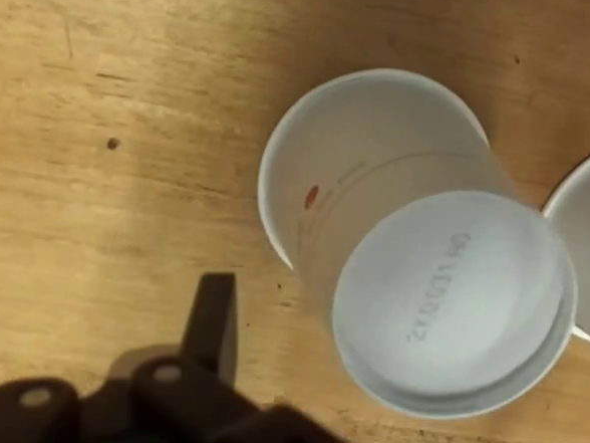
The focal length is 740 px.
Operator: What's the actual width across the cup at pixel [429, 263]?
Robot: Around 58 mm across.
